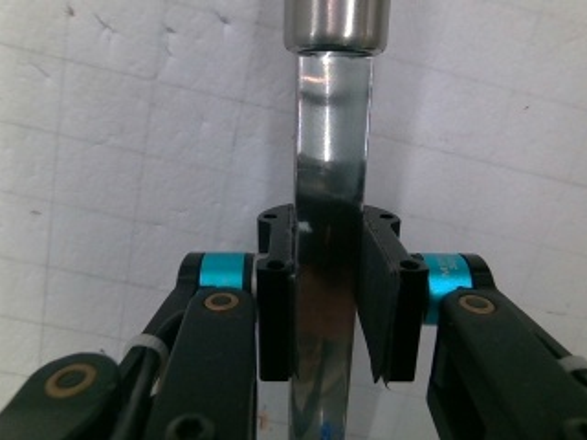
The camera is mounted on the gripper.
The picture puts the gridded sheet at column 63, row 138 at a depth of 109 mm.
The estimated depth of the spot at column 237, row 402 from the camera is 50 mm.
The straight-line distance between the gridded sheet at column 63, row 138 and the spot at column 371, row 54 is 86 mm.
